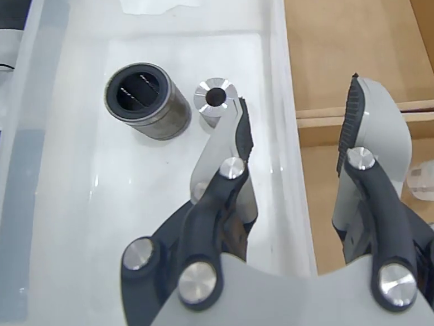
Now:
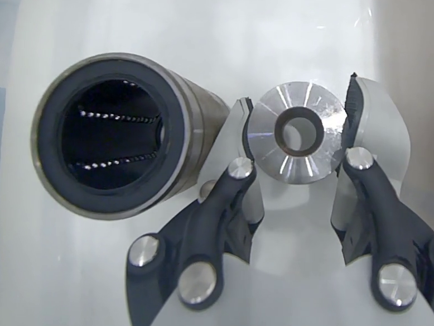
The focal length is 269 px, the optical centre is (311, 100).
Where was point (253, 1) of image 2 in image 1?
[197, 48]
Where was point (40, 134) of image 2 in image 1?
[105, 91]
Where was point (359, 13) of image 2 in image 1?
[253, 50]
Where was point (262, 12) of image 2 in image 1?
[201, 52]
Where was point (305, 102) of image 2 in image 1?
[218, 83]
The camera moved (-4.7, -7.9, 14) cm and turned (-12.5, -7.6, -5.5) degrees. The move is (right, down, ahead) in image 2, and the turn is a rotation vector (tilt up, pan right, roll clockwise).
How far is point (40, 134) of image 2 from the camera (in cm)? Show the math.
In image 1: (105, 91)
Lens distortion: too large to triangulate
Depth ≈ 7.8 cm
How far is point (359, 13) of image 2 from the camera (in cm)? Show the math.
In image 1: (253, 50)
Lens distortion: small
Corrected for the turn = (253, 50) rotated by (12.5, 7.6, 5.5) degrees = (295, -17)
Shift in x = 295 − 359 = -64 px
Pixels from centre = 295 − 311 = -16 px
Depth = (focal length × move right − pixels from centre × move ahead) / shift = (269 × (-4.7) − (-16) × 14) / (-64) = (-1264.3 − (-224)) / (-64) = -1040.3 / (-64) = 16.3 cm
